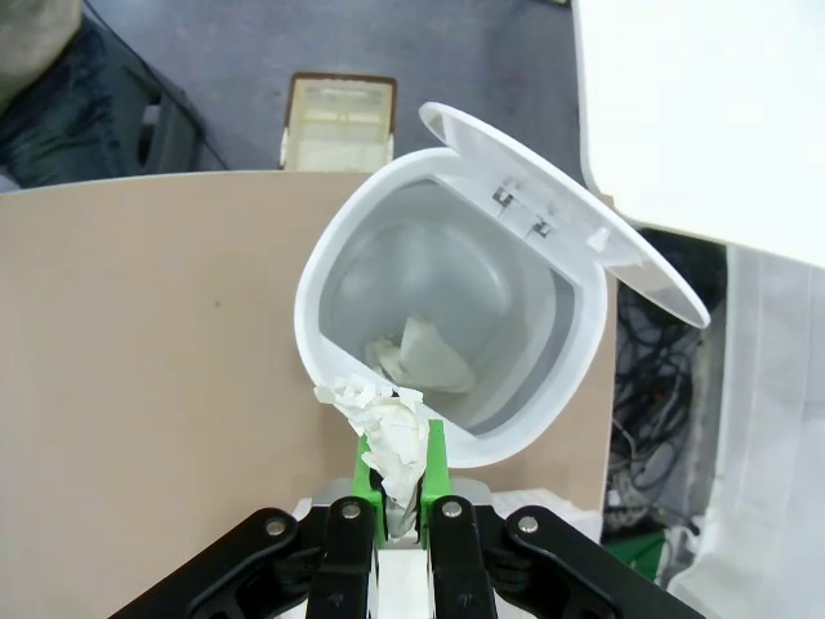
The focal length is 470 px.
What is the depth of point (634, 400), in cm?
130.3
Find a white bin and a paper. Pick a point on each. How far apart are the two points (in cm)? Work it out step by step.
White bin: pixel (471, 237), depth ≈ 27.3 cm
Paper: pixel (396, 431), depth ≈ 12.7 cm
Difference in the image plane ≈ 8.8 cm
Depth difference = 27.3 - 12.7 = 14.6 cm
Distance = √(difference in the image plane² + depth difference²) = √(8.8² + 14.6²) = 17.0 cm
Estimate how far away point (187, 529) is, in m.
0.32
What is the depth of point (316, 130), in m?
1.09
